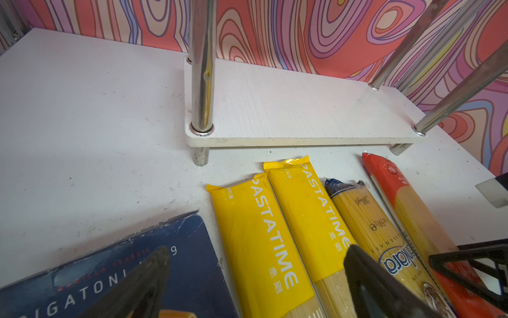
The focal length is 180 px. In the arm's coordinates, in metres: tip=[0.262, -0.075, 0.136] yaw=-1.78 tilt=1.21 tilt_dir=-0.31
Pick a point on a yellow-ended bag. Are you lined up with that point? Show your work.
Yellow-ended bag: pixel (274, 287)
Where the gripper would land, going straight down: (232, 282)
Error right in the picture ≈ 0.049 m
Error up in the picture ≈ 0.003 m
Picture right, in the arm's axes = (cos(yaw), sin(yaw)) = (cos(-1.78), sin(-1.78)) = (-0.208, -0.978)
Picture up, in the arm's axes = (-sin(yaw), cos(yaw)) = (0.978, -0.208)
Move = error right * picture right + error up * picture up = 0.049 * (-0.208, -0.978) + 0.003 * (0.978, -0.208) = (-0.007, -0.049) m
Target = tip + move = (0.262, -0.075) + (-0.007, -0.049) = (0.255, -0.124) m
Length of the move = sqrt((-0.007)^2 + (-0.049)^2) = 0.049 m
Lined up (within 0.02 m)? 0.049 >= 0.02, so no
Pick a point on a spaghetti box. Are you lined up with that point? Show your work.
Spaghetti box: pixel (60, 292)
Where the gripper would land, going straight down: (232, 282)
Error right in the picture ≈ -0.109 m
Error up in the picture ≈ -0.009 m
Picture right, in the arm's axes = (cos(yaw), sin(yaw)) = (cos(-1.78), sin(-1.78)) = (-0.208, -0.978)
Picture up, in the arm's axes = (-sin(yaw), cos(yaw)) = (0.978, -0.208)
Move = error right * picture right + error up * picture up = -0.109 * (-0.208, -0.978) + (-0.009) * (0.978, -0.208) = (0.014, 0.108) m
Target = tip + move = (0.262, -0.075) + (0.014, 0.108) = (0.276, 0.033) m
Length of the move = sqrt(0.014^2 + 0.108^2) = 0.109 m
Lined up (within 0.02 m)? 0.109 >= 0.02, so no
